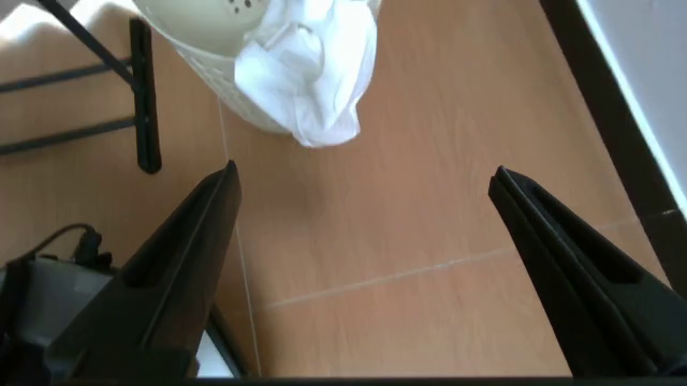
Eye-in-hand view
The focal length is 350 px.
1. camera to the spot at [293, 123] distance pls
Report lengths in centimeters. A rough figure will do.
47 centimetres
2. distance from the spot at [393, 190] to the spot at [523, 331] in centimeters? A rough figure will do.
37 centimetres
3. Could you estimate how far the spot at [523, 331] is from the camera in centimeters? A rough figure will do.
66 centimetres
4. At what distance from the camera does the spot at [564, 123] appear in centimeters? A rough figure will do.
79 centimetres
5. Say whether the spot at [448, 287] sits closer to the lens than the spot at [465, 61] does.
Yes
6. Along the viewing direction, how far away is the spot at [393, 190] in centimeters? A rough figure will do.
74 centimetres
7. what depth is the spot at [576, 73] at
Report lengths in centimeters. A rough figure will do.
83 centimetres
